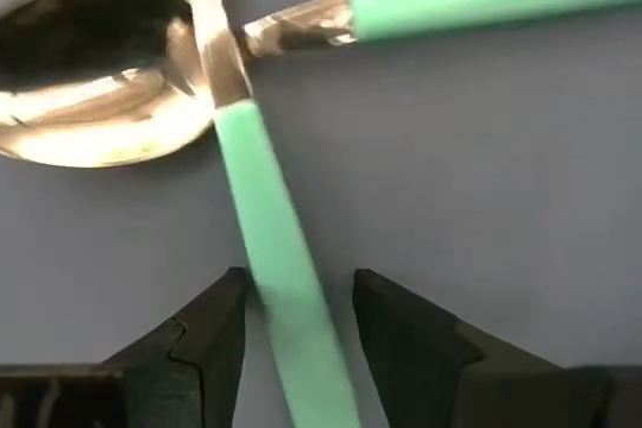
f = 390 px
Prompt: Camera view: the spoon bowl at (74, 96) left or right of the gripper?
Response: left

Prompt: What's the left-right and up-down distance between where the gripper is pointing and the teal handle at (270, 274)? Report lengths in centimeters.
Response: 0.9 cm left, 1.0 cm up

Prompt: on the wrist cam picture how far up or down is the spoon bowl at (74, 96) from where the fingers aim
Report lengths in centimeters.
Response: 5.2 cm up

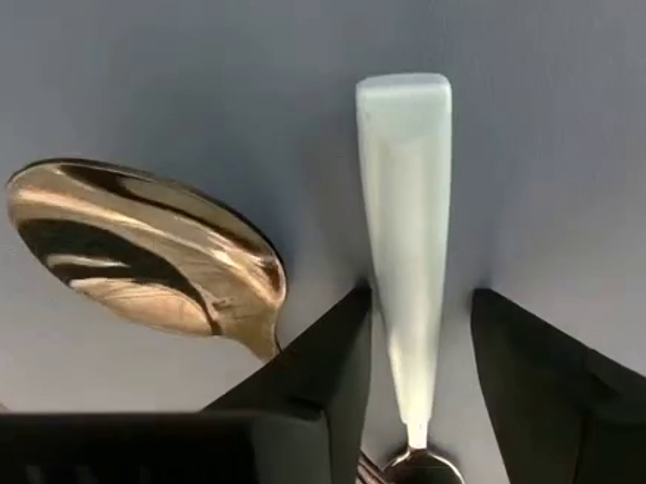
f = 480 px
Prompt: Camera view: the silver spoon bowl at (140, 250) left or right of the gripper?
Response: left

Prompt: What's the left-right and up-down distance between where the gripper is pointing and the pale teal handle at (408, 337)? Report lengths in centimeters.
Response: 0.6 cm left, 0.1 cm down

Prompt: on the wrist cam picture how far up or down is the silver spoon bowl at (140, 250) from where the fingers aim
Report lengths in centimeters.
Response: 2.2 cm up

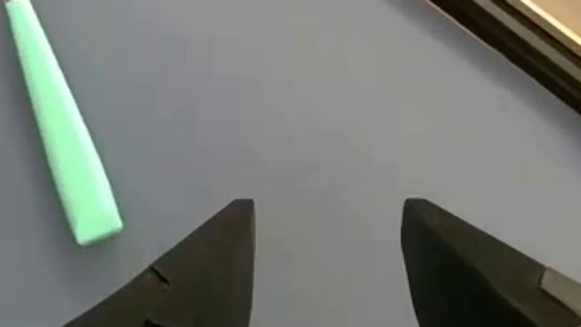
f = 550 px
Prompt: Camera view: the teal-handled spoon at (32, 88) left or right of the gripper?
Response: left

